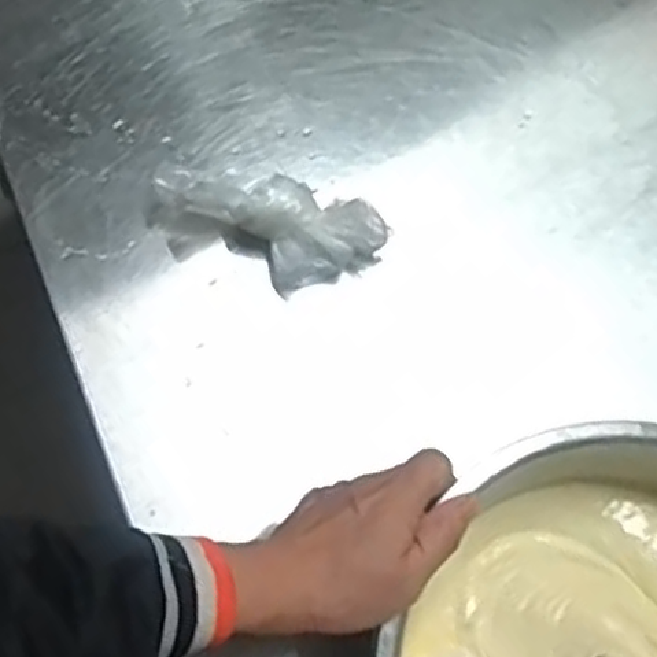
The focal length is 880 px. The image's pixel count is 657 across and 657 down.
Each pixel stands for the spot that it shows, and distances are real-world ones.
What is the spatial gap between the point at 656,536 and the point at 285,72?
1.320 feet

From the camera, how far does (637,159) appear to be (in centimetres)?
67.8

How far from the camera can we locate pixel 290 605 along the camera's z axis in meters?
0.43

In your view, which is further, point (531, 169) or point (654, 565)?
point (531, 169)

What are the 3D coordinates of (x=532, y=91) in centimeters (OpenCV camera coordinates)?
(15.5, -18.3, 68.8)

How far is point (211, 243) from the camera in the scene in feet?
2.05

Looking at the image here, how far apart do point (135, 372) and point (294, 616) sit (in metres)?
0.22

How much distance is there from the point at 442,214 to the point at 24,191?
309 mm

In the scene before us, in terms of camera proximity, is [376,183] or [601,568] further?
[376,183]

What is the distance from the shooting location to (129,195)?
630mm

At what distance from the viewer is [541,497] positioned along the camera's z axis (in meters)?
0.55

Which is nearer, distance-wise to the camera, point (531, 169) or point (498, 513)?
point (498, 513)

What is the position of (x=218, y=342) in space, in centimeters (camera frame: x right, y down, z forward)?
(-7.6, 0.9, 60.8)

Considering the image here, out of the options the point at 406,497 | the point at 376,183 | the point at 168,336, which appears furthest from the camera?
the point at 376,183

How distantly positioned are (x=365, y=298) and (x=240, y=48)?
0.729 ft

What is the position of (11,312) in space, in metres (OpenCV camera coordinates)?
(-0.541, -0.026, 1.453)

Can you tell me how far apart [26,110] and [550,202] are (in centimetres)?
39.8

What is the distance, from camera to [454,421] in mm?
623

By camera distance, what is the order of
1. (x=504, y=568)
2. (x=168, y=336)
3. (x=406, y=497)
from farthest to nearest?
1. (x=168, y=336)
2. (x=504, y=568)
3. (x=406, y=497)

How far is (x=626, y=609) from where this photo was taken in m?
0.54

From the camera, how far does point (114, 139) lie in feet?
2.10

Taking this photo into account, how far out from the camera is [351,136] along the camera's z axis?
0.67 metres

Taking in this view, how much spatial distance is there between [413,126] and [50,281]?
29.8 cm
